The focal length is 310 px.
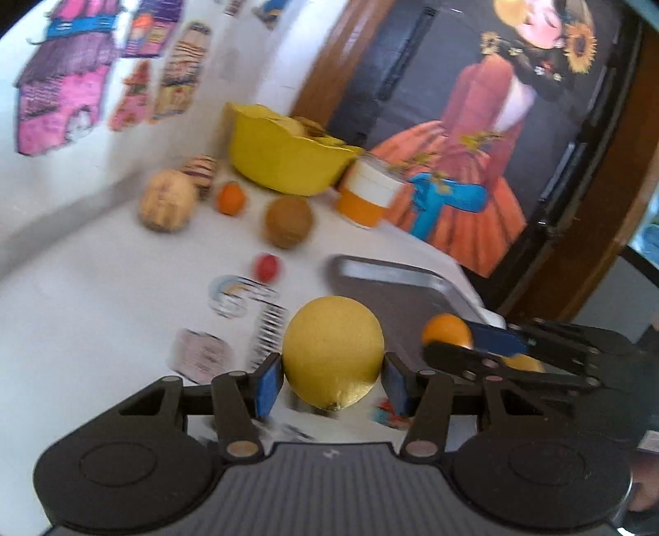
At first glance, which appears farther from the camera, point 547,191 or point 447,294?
point 547,191

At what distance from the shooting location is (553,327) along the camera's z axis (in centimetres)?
17.5

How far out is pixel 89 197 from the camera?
16.8cm

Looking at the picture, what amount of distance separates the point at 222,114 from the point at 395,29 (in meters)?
0.544

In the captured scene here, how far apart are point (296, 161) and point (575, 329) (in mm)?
356

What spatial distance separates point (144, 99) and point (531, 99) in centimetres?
95.8

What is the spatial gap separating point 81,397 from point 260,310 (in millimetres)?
139

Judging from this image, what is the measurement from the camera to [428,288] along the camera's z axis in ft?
1.259

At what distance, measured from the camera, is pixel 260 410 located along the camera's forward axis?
0.336ft

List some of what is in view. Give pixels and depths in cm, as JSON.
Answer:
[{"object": "big yellow lemon", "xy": [333, 351], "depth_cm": 13.5}]

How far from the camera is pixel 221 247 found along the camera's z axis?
10.08 inches

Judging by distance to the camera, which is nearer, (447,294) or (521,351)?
(521,351)

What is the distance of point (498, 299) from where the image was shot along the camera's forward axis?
101.5 centimetres

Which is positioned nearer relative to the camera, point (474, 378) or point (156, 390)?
point (156, 390)

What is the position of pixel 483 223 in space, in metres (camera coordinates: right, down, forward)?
(0.472, -0.194, 0.856)

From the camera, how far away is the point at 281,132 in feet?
1.098

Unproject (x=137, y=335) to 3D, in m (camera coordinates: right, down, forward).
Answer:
(-0.109, 0.028, 0.145)

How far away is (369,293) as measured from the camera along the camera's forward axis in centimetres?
30.9
